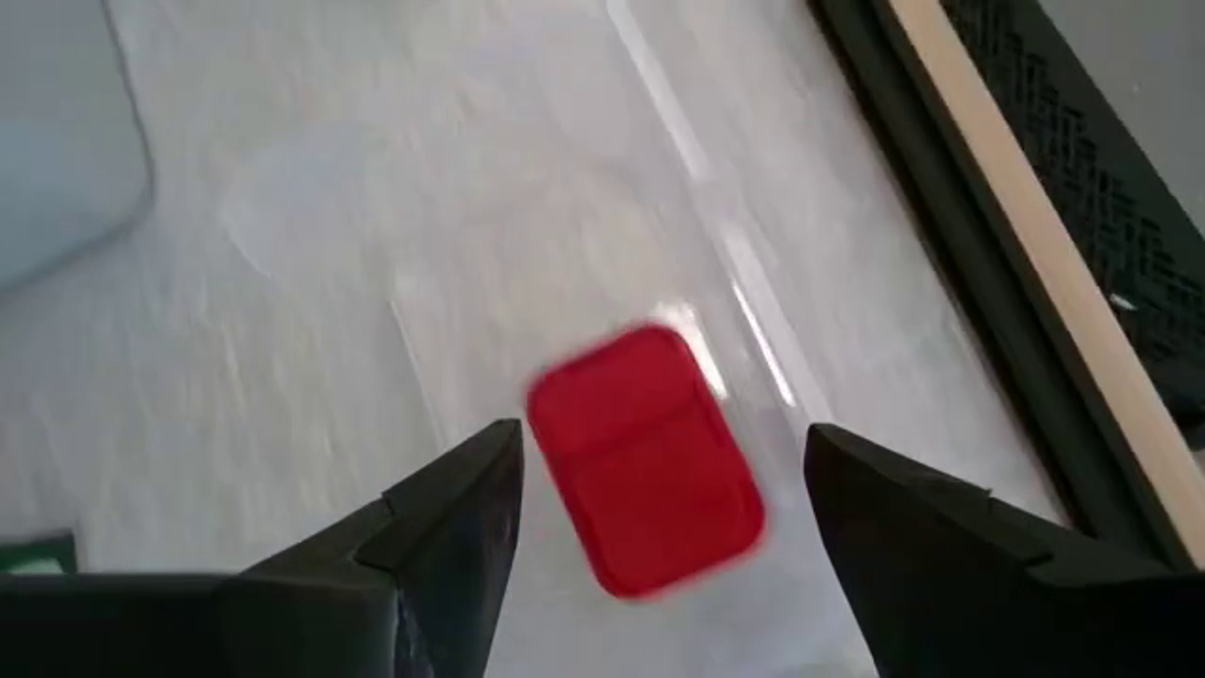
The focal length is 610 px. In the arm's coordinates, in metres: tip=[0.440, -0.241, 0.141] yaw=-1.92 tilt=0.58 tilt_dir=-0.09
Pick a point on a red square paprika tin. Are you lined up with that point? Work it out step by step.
Red square paprika tin: pixel (642, 458)
Spot straight below the gripper: (684, 452)
Offset right in the image ≈ -0.010 m
Offset up in the image ≈ -0.002 m
Image right, in the arm's axes = (cos(yaw), sin(yaw)) = (cos(-1.92), sin(-1.92)) = (-0.342, -0.940)
Image up, in the arm's axes = (-sin(yaw), cos(yaw)) = (0.940, -0.342)
Move = offset right × image right + offset up × image up = -0.010 × (-0.342, -0.940) + (-0.002) × (0.940, -0.342) = (0.002, 0.010) m
Target = tip + move = (0.440, -0.241) + (0.002, 0.010) = (0.442, -0.231) m
Length of the move = √(0.002² + 0.010²) = 0.010 m
Lined up (within 0.02 m)? 0.010 < 0.02, so yes
